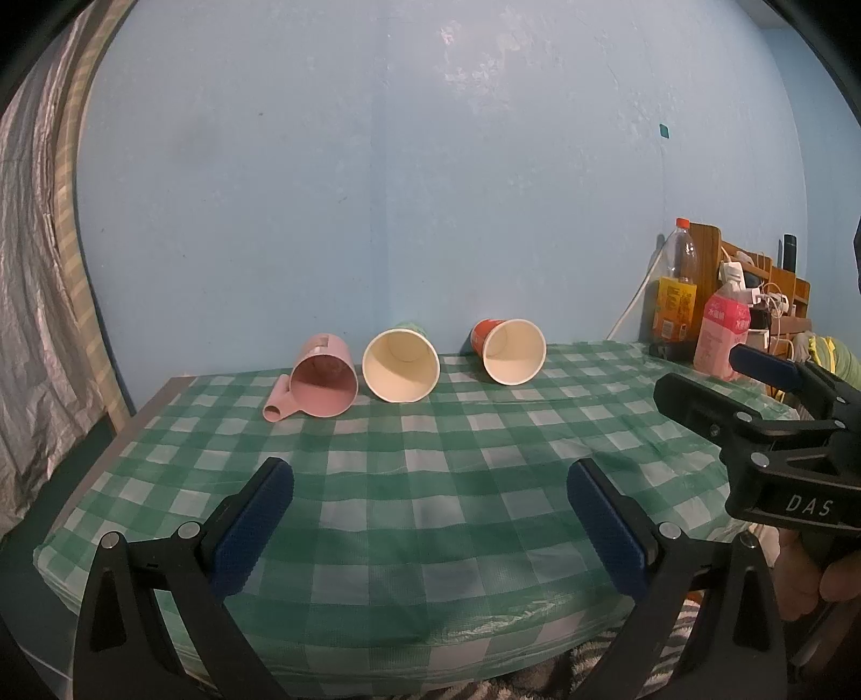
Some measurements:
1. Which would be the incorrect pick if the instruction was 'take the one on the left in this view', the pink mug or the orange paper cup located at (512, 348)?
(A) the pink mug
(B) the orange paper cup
B
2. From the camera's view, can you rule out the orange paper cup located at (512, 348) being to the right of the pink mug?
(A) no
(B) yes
A
